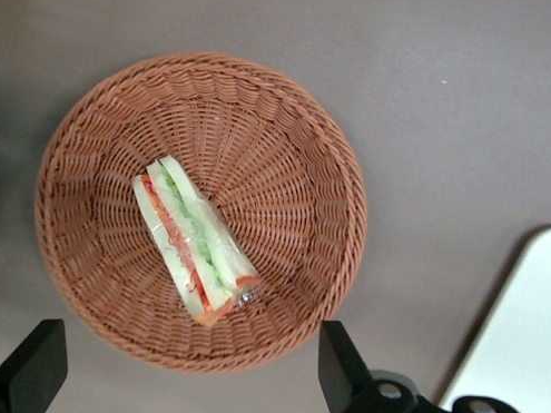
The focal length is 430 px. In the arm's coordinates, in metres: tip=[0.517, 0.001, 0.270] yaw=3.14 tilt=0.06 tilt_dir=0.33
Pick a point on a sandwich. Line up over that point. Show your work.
Sandwich: at (214, 276)
Where the gripper would land: (229, 194)
Offset right in the picture ≈ -0.007 m
Offset up in the picture ≈ -0.043 m
Picture right, in the arm's axes = (cos(yaw), sin(yaw)) = (cos(3.14), sin(3.14)) = (-1.000, 0.002)
Picture up, in the arm's axes = (-sin(yaw), cos(yaw)) = (-0.002, -1.000)
Move = offset right × picture right + offset up × picture up = -0.007 × (-1.000, 0.002) + (-0.043) × (-0.002, -1.000) = (0.007, 0.043) m
Goal = tip + move = (0.517, 0.001) + (0.007, 0.043) = (0.524, 0.044) m
Distance to move = √(0.007² + 0.043²) = 0.044 m
Lined up to begin with (within 0.02 m)? 0.044 ≥ 0.02, so no
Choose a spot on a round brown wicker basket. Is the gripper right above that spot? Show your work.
Round brown wicker basket: at (251, 137)
Where the gripper would land: (229, 194)
Offset right in the picture ≈ 0.020 m
Offset up in the picture ≈ 0.054 m
Picture right, in the arm's axes = (cos(yaw), sin(yaw)) = (cos(3.14), sin(3.14)) = (-1.000, 0.002)
Picture up, in the arm's axes = (-sin(yaw), cos(yaw)) = (-0.002, -1.000)
Move = offset right × picture right + offset up × picture up = 0.020 × (-1.000, 0.002) + 0.054 × (-0.002, -1.000) = (-0.020, -0.054) m
Goal = tip + move = (0.517, 0.001) + (-0.020, -0.054) = (0.497, -0.053) m
Distance to move = √((-0.020)² + (-0.054)²) = 0.058 m
Lined up (within 0.02 m)? 0.058 ≥ 0.02, so no
